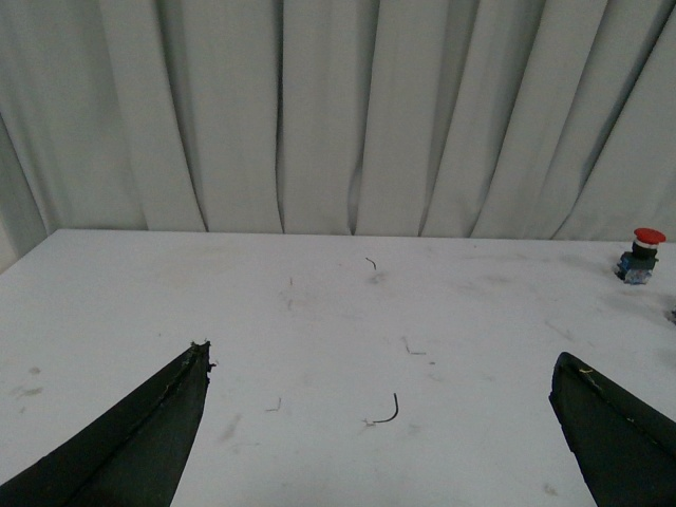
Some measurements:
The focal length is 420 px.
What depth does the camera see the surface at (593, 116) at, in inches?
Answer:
about 22.6 in
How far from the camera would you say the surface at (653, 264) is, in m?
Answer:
about 0.588 m
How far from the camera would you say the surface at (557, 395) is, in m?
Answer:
about 0.098 m
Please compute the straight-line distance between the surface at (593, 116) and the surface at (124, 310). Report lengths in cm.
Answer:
about 67.0 cm
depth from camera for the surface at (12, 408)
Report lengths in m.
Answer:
about 0.386 m
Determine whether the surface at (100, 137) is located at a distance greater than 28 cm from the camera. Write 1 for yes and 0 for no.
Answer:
1
